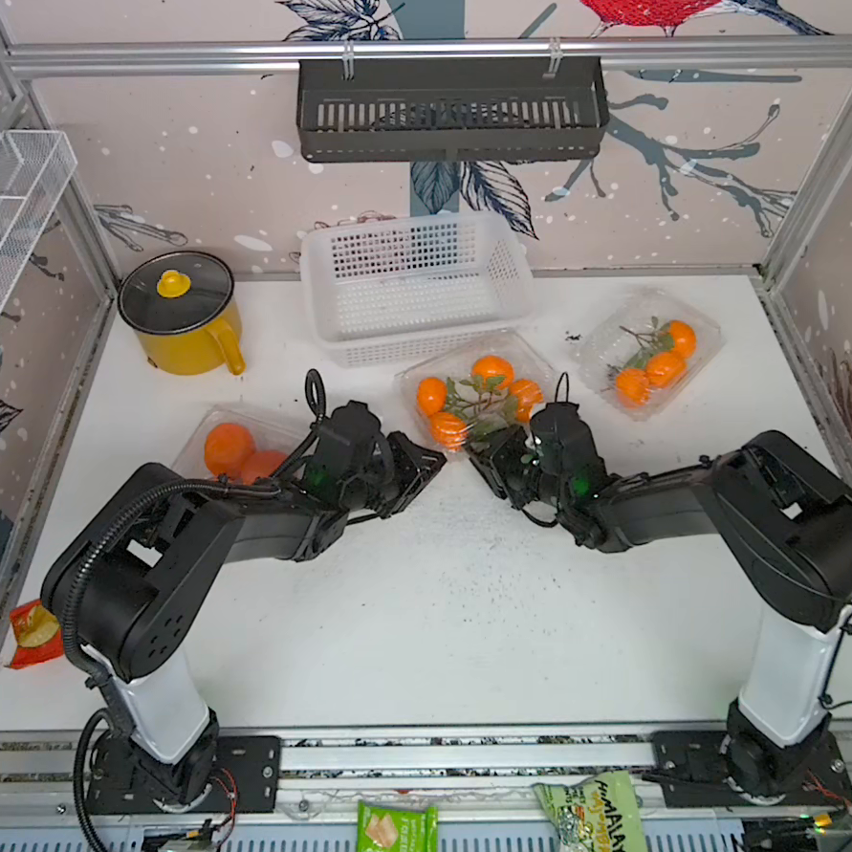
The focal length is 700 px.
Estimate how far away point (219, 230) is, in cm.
121.2
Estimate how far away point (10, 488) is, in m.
0.982
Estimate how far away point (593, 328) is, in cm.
110.5
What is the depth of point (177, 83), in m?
0.998
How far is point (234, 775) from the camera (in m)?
0.739
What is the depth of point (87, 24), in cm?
93.1
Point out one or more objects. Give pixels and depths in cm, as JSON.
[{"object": "black hanging wire shelf", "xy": [347, 114], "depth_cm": 95.6}, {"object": "green snack packet large", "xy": [600, 825], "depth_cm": 70.6}, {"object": "green snack packet small", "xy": [383, 834], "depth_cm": 69.9}]
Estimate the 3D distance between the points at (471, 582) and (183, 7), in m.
0.840
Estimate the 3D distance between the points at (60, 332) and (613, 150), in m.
0.955
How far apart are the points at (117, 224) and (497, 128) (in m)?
0.661
